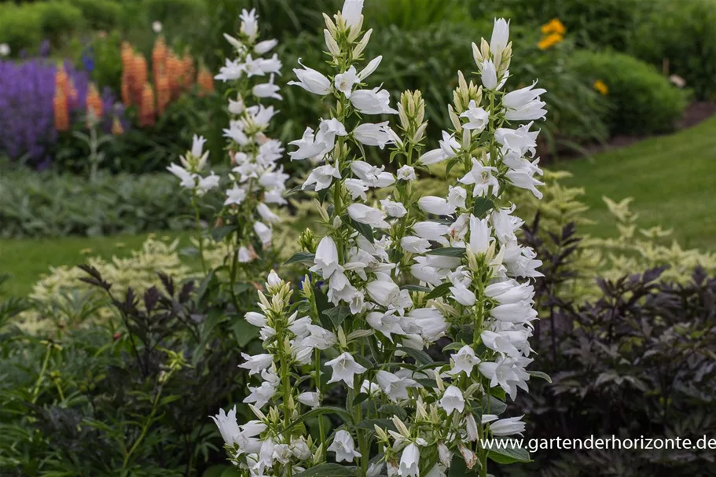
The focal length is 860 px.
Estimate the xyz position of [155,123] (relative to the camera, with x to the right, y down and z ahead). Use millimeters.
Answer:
(-1910, -1081, 8141)

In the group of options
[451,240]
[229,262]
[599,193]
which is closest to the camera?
[451,240]

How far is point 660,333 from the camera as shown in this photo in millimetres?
2914

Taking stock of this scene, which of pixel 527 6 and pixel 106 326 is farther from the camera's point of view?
pixel 527 6

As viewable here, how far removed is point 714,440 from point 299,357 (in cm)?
144

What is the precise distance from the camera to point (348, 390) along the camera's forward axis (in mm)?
1769

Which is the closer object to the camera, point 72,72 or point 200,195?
point 200,195

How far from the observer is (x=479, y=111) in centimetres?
164

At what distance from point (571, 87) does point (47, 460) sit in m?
6.57

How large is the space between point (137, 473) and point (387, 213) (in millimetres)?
1372

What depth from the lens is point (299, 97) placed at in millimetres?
7234

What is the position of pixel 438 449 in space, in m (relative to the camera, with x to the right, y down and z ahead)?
(0.15, 0.39, 1.60)

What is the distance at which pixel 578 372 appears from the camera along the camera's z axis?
2658 mm

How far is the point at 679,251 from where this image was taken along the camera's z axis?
13.0ft

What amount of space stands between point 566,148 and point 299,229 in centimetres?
328

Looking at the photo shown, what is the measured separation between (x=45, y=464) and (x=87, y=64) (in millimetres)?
6953

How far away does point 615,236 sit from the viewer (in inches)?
238

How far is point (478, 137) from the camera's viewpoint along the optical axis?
173 centimetres

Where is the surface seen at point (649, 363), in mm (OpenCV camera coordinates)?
(930, 399, 2756)

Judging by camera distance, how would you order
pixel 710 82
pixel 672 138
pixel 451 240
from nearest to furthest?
pixel 451 240 < pixel 672 138 < pixel 710 82

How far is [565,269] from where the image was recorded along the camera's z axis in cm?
344

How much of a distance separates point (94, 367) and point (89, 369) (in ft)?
0.50

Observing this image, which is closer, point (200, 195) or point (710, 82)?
point (200, 195)
